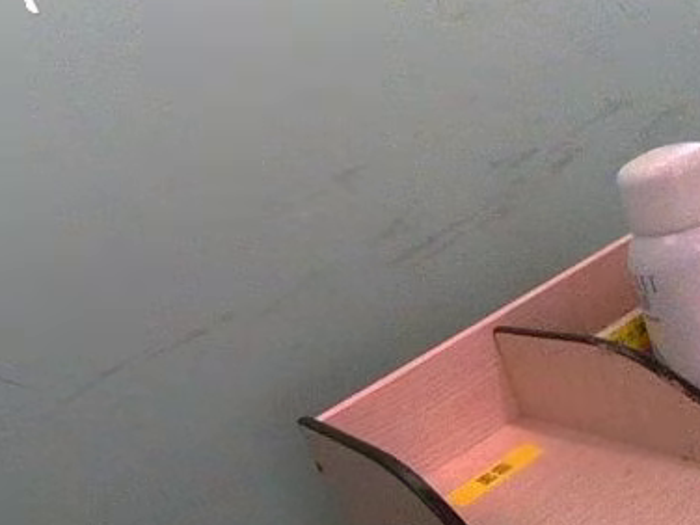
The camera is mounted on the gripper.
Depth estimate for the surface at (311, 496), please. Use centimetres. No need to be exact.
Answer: 42 cm
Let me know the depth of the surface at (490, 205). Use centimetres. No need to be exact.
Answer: 45 cm
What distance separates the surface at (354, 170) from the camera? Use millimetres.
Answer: 409 mm
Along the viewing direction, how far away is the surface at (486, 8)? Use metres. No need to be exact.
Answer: 0.44 m
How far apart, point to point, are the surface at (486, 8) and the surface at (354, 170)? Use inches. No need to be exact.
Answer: 5 in
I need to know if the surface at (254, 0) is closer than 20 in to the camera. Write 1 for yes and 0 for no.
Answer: 1
